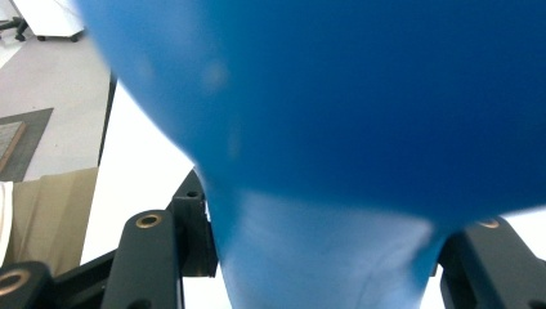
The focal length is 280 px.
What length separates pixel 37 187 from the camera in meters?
0.364

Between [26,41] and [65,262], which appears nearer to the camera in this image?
[65,262]

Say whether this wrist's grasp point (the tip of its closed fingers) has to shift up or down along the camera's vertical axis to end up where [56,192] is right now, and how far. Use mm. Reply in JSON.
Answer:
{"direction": "down", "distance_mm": 43}

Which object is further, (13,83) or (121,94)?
(13,83)

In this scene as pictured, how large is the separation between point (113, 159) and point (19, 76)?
2152 mm

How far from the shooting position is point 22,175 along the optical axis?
1097 mm

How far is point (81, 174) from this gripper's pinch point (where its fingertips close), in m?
0.399

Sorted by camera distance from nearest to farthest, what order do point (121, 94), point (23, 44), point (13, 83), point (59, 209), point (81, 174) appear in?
point (121, 94)
point (59, 209)
point (81, 174)
point (13, 83)
point (23, 44)

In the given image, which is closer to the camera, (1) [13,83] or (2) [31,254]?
(2) [31,254]

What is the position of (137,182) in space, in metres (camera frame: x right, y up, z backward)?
(-0.102, -0.021, -0.210)

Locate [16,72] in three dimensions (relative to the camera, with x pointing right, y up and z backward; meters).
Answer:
(-1.647, 0.523, -1.787)

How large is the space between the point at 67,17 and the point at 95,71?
0.586 meters

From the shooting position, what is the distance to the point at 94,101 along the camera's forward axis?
4.842ft

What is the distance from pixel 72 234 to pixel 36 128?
133.0 centimetres

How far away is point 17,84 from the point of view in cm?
166.6

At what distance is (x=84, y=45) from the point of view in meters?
2.063

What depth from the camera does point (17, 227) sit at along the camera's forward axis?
32.5cm

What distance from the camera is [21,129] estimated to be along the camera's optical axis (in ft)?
4.328

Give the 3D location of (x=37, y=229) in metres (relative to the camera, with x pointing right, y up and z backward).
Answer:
(-0.279, -0.090, -0.331)

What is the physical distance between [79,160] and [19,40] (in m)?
1.830

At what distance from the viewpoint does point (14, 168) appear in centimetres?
113.1

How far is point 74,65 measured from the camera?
182.6 cm

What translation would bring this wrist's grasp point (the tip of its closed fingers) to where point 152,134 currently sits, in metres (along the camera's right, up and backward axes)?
(-0.117, 0.024, -0.139)

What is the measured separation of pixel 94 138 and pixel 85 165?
0.174m

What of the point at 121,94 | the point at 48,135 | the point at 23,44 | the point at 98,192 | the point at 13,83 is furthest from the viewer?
the point at 23,44
